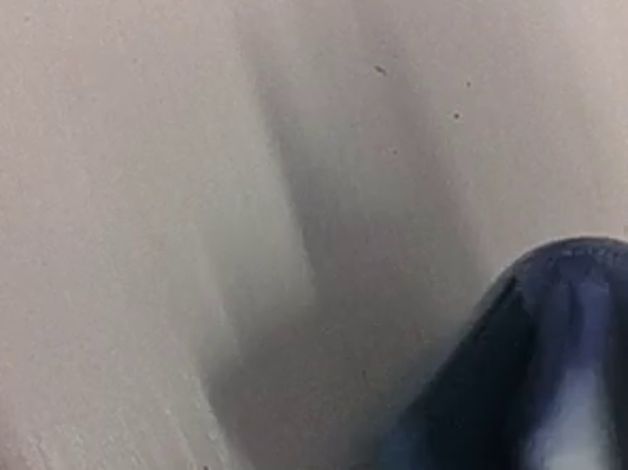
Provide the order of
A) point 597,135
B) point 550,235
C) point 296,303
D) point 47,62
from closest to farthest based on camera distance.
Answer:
point 47,62 < point 296,303 < point 550,235 < point 597,135

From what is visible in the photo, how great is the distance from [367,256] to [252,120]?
0.118ft

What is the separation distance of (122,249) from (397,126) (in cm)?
7.0

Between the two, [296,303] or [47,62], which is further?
[296,303]

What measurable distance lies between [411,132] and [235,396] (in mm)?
72

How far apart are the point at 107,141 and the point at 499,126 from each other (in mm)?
104

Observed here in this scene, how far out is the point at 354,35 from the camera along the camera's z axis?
154mm

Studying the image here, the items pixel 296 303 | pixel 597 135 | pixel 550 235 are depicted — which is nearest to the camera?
pixel 296 303

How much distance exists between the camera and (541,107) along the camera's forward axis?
7.69 inches

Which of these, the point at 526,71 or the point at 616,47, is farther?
the point at 616,47

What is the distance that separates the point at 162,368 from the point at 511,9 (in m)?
0.141

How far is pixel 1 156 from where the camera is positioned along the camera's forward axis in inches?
4.08

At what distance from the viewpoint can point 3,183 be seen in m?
0.103

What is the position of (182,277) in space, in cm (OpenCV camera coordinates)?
(-2.2, 0.7, 11.9)

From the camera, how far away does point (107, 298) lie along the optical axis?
11.1cm

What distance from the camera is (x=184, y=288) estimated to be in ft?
0.392

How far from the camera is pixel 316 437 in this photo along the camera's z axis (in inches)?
5.14

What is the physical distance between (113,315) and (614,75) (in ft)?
0.620

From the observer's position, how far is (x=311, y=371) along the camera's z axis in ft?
0.435

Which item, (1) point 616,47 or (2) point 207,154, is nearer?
(2) point 207,154

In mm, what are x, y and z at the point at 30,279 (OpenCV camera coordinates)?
(-43, 6, 104)

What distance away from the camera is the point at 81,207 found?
0.111 meters

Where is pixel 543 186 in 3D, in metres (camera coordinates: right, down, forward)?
(0.062, -0.014, 0.190)
